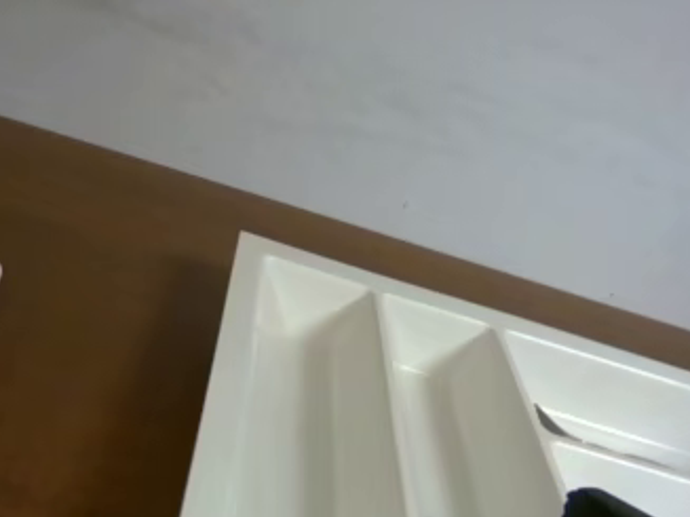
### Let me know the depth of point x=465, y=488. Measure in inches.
15.0 inches

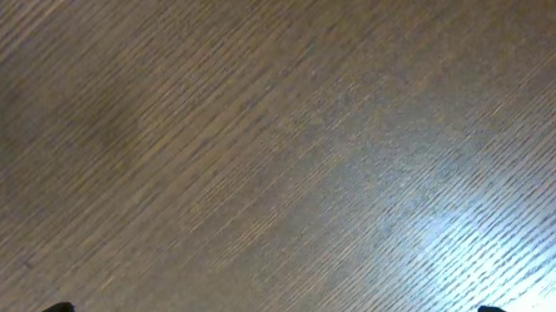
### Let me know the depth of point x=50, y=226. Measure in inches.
7.3 inches

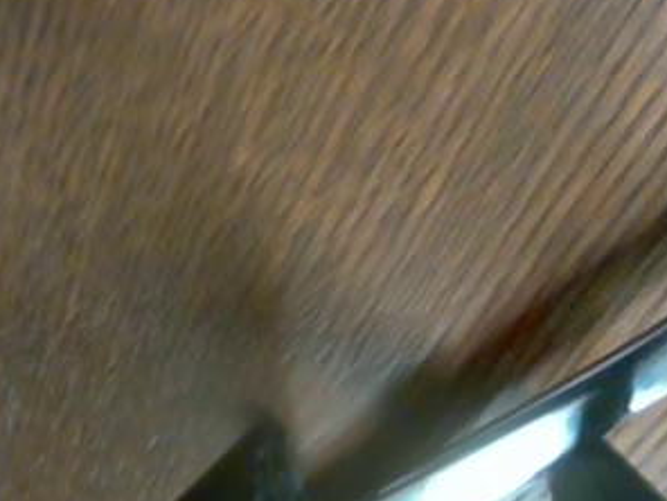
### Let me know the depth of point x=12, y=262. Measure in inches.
3.6 inches

